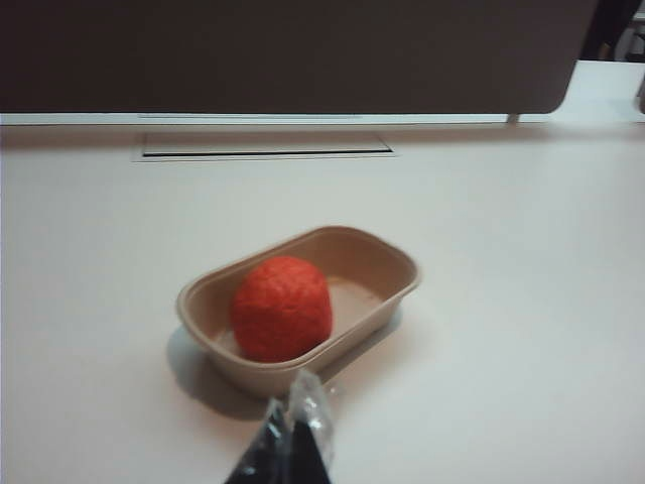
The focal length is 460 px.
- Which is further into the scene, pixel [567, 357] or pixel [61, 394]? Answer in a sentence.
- Pixel [567, 357] is more distant.
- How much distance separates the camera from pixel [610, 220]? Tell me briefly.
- Roughly 0.578 m.
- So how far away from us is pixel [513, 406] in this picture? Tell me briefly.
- Somewhere near 0.319 m.
